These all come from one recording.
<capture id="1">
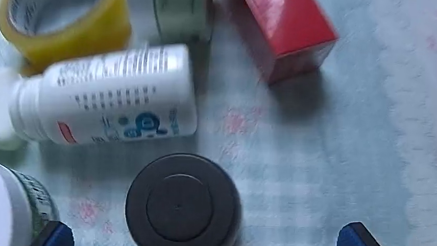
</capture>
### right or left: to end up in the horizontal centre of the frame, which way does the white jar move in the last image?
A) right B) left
A

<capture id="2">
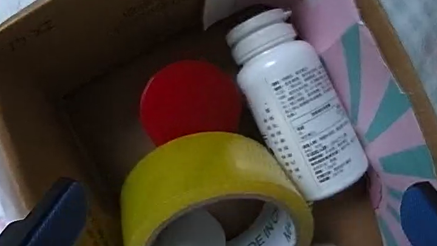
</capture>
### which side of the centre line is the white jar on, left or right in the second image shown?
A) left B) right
B

